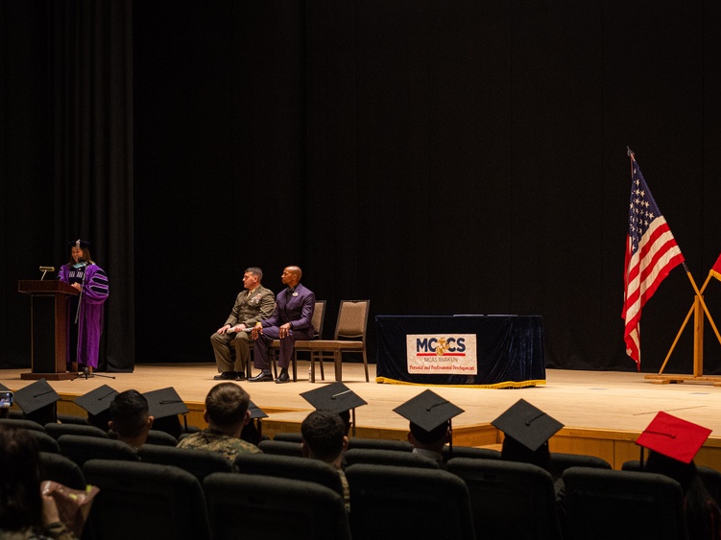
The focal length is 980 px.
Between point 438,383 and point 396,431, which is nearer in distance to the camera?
point 396,431

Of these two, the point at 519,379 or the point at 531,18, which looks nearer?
the point at 519,379

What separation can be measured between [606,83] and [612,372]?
3.04m

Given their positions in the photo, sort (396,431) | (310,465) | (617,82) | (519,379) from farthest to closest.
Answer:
(617,82)
(519,379)
(396,431)
(310,465)

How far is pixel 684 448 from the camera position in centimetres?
273

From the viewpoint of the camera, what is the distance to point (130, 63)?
35.5 feet

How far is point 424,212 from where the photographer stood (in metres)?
11.6

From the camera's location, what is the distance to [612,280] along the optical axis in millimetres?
10374

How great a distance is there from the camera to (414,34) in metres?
11.6

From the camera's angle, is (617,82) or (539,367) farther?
(617,82)

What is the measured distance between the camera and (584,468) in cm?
263

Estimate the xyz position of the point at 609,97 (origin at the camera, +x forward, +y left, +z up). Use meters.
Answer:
(10.37, -2.62, 1.82)

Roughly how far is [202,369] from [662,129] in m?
5.56

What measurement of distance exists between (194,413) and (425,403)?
323cm

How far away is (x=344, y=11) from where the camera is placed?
12108 millimetres

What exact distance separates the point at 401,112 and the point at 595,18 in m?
2.49

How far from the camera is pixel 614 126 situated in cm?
1034

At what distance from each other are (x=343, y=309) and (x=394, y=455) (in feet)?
22.0

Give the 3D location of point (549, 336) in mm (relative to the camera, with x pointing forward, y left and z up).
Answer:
(10760, -2070, -726)

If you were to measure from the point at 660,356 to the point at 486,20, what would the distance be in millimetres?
4202

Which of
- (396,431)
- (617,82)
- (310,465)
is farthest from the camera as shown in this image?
(617,82)

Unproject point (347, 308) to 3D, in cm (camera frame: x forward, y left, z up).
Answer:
(958, 13, -38)

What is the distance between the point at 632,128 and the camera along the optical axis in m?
10.2
